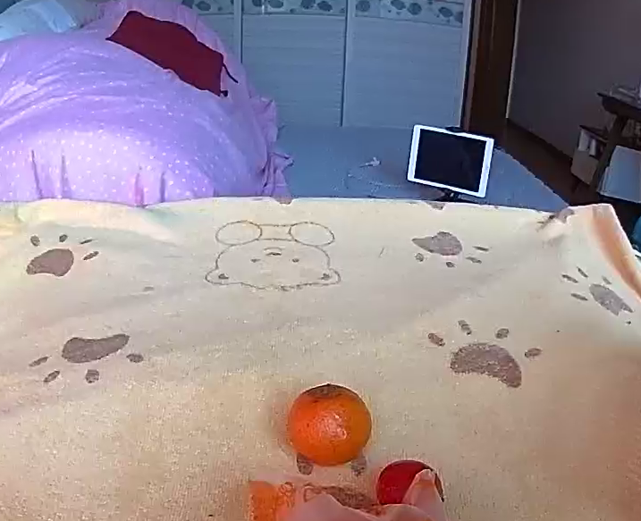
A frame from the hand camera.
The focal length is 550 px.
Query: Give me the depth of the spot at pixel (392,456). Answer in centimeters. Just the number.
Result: 26.0
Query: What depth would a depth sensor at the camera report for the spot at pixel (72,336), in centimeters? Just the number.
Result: 32.9
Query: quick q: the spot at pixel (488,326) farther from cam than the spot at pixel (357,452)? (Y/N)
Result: Y
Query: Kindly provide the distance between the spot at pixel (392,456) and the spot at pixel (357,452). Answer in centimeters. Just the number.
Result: 2.3
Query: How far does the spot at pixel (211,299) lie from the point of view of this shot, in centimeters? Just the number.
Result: 37.5
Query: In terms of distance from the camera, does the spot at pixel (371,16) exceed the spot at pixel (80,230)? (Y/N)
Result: Y
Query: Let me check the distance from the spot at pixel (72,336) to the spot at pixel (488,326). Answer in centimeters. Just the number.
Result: 27.4
